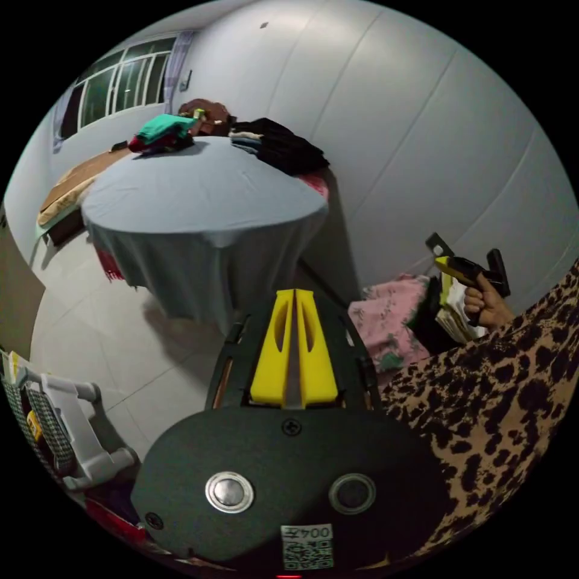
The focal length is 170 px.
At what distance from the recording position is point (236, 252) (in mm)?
541

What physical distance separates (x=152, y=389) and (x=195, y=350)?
0.431 meters

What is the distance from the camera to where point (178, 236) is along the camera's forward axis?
1.437 ft

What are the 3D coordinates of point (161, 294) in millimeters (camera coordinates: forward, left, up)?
(642, 601, 3)

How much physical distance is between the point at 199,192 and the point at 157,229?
24.7cm

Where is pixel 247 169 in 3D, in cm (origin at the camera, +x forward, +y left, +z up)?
(72.4, 23.4, 65.2)

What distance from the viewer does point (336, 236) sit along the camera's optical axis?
121.1 centimetres

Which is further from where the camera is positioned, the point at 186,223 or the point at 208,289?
the point at 208,289

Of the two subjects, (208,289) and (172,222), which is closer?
(172,222)

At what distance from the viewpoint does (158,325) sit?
1.015 m

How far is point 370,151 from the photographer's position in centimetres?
72.7

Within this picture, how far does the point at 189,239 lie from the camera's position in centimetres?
45.7

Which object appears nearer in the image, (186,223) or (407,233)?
(186,223)

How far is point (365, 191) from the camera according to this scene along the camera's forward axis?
89.2 cm

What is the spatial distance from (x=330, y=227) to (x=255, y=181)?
2.312 feet

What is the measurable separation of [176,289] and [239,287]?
30.4 centimetres

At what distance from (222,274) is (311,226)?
17.44 inches

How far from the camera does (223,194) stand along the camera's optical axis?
1.875 ft

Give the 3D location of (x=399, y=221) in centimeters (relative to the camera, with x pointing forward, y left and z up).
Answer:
(84.1, -64.2, 44.4)

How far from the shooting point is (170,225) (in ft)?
1.421

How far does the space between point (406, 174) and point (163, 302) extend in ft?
4.742
